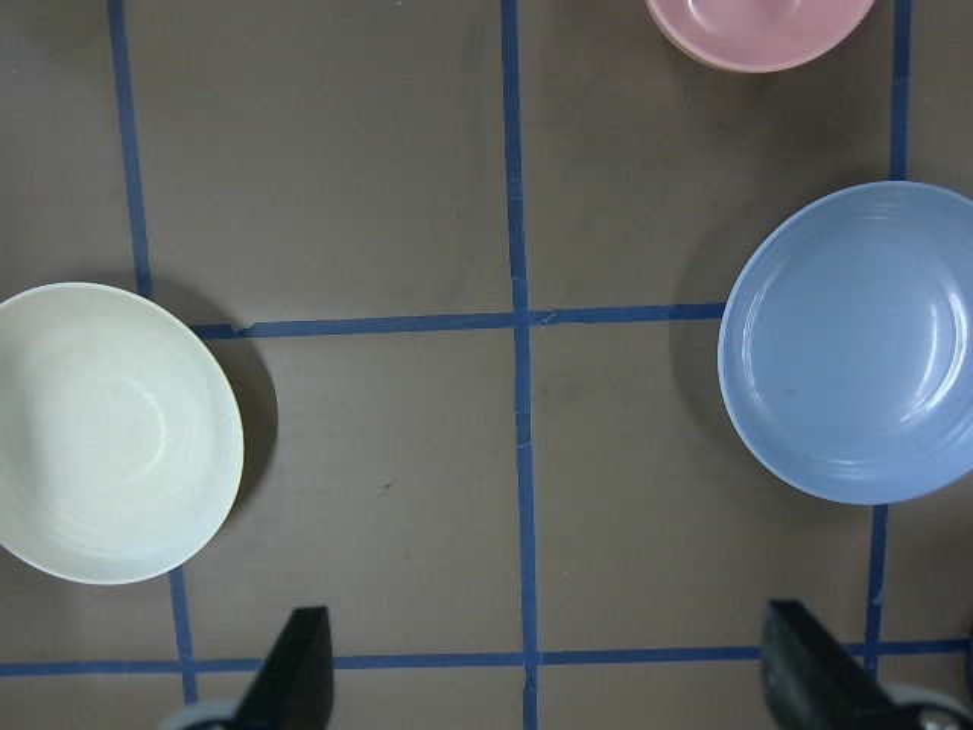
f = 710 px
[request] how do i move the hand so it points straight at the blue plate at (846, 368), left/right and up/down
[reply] right 21.8 centimeters and up 2.2 centimeters
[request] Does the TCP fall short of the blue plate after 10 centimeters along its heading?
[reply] yes
